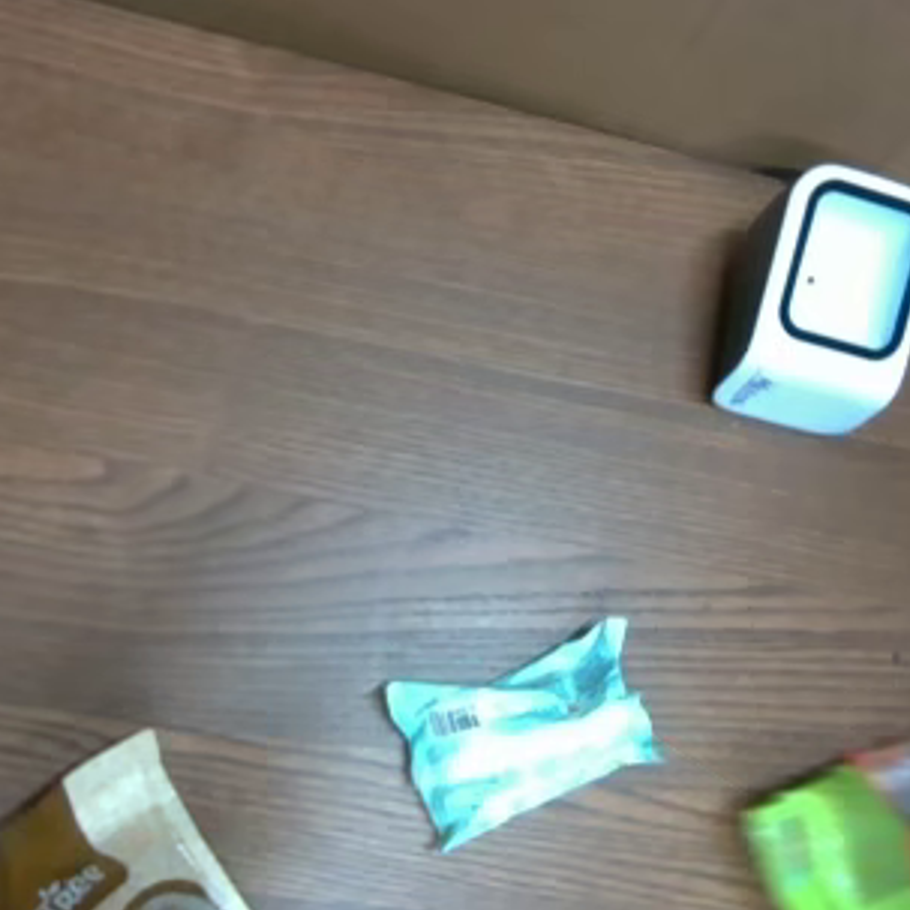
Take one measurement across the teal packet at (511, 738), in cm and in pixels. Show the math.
Actual size ≈ 12.5 cm
Opposite edges: (411, 768), (641, 700)
Apparent size = sqrt((641 - 411)^2 + (768 - 700)^2) = 240 px
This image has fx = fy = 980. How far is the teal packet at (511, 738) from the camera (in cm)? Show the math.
Depth = focal length * actual size / apparent size = 980 * 12.5 / 240 = 51.0 cm
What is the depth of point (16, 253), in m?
0.498
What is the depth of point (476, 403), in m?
0.535
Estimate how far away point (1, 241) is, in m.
0.497
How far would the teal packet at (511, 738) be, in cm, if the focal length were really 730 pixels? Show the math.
Depth = focal length * actual size / apparent size = 730 * 12.5 / 240 = 38.0 cm
